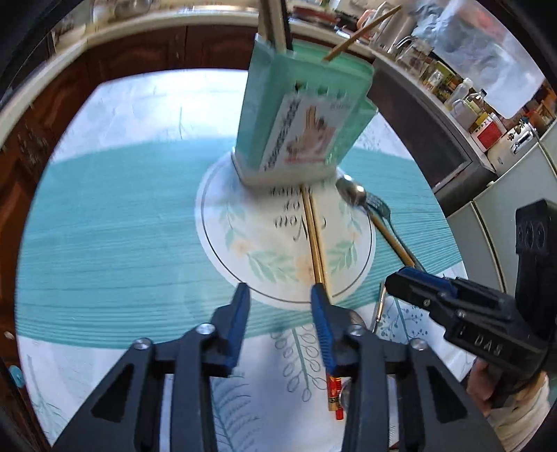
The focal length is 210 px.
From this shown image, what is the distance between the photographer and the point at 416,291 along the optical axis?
145 millimetres

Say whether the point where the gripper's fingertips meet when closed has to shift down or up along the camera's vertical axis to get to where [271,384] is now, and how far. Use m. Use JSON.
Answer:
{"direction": "down", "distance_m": 0.110}

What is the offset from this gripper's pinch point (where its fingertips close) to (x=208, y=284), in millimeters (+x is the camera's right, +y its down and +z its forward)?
(-68, 15, 72)

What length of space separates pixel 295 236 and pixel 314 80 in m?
0.164

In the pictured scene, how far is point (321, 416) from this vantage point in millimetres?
161

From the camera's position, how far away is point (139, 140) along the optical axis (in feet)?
0.818

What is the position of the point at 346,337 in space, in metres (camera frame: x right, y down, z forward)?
(0.029, 0.042, 0.077)

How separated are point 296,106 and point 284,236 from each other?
0.139 meters

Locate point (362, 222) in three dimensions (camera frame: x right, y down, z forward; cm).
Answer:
(11.3, -1.7, 26.8)

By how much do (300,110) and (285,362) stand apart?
0.235m

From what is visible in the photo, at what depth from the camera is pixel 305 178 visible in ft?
0.858

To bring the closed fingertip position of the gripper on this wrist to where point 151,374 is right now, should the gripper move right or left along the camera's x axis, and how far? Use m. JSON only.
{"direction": "left", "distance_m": 0.047}

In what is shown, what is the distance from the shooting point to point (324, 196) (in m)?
0.272

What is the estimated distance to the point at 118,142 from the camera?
23.8cm

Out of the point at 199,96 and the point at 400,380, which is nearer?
the point at 400,380

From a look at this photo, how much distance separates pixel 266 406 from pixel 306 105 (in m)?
0.281

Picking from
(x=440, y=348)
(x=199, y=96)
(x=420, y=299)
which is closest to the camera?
(x=420, y=299)

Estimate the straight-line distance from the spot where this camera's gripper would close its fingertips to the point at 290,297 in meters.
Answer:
0.090

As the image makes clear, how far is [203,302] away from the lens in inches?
7.61

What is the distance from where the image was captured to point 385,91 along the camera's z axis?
677 millimetres

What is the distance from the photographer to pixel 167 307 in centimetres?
18.1

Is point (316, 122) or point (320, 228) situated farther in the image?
point (320, 228)

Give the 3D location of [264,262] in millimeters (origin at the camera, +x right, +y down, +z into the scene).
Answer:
(-14, 29, 225)

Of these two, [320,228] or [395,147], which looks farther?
[395,147]

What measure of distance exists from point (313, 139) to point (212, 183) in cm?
13.1

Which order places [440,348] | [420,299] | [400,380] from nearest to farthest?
[400,380] < [420,299] < [440,348]

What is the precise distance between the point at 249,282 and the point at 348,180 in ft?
0.621
